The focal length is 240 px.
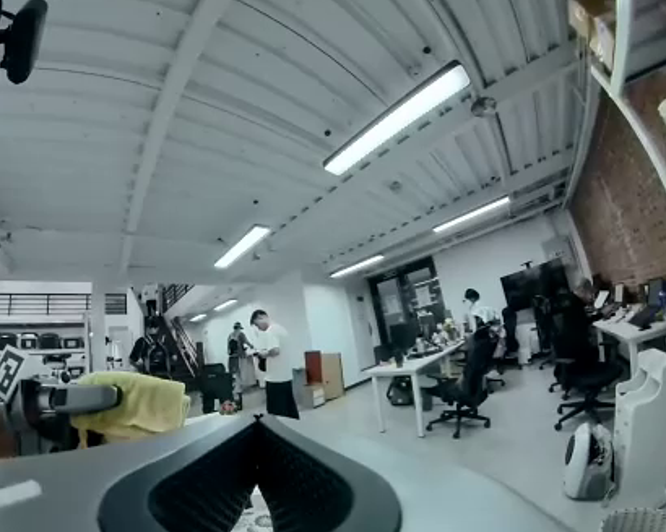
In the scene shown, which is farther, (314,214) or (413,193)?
(413,193)

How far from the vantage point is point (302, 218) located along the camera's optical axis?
10.654 ft

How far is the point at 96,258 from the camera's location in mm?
2634

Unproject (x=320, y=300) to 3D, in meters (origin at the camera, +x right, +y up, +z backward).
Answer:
(-0.238, -0.721, -5.121)

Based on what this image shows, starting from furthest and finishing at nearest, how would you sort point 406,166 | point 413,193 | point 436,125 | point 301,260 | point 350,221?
point 301,260 > point 350,221 > point 413,193 > point 406,166 > point 436,125

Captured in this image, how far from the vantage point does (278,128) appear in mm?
1886

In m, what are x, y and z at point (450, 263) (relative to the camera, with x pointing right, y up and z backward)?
(2.607, 0.083, -5.499)

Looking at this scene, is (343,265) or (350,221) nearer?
(350,221)

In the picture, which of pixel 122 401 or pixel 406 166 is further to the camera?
pixel 406 166

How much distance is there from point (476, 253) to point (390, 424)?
3.977m

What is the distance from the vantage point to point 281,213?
316.5 centimetres

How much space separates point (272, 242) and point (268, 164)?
1545 millimetres

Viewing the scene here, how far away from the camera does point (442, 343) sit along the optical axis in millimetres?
3698

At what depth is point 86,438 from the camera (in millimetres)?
140

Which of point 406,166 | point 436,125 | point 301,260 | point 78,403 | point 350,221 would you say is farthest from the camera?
point 301,260

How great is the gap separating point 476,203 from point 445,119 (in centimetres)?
205.6

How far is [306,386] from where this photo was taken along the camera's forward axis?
3.995m

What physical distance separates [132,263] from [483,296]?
6.683 metres

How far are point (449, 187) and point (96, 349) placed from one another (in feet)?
18.856

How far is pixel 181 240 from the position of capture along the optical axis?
9.719 feet

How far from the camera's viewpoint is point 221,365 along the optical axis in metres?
2.761

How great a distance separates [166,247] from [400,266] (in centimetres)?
495.8

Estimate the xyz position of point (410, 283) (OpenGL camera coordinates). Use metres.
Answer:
(1.805, -0.376, -5.871)
